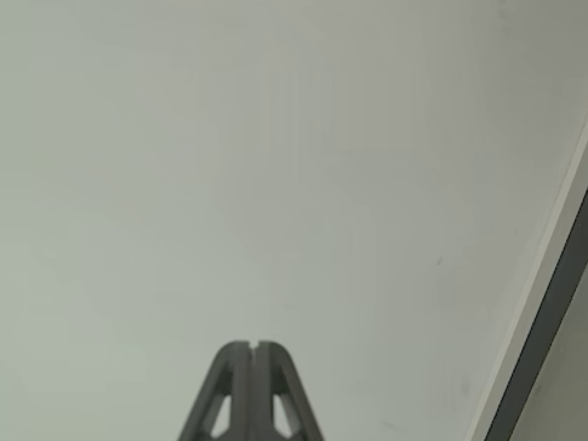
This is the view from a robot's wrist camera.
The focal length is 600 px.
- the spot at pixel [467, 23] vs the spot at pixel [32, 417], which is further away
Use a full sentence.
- Comparing how far the spot at pixel [467, 23] and the spot at pixel [32, 417] are from the camera, the farther is the spot at pixel [32, 417].
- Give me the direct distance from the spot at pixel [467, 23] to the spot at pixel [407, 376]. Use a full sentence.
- Going straight from the spot at pixel [467, 23] to the spot at pixel [407, 376] covers 0.454 metres.
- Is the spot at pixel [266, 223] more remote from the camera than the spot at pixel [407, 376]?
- no
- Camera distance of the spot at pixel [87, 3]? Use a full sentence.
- The spot at pixel [87, 3] has a depth from the camera of 0.605 metres.
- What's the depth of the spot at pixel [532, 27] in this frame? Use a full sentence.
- The distance from the camera to the spot at pixel [532, 27] is 0.668 metres.
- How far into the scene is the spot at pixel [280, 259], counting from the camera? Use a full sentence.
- The z-distance from the camera to the spot at pixel [280, 259] is 0.737 metres.
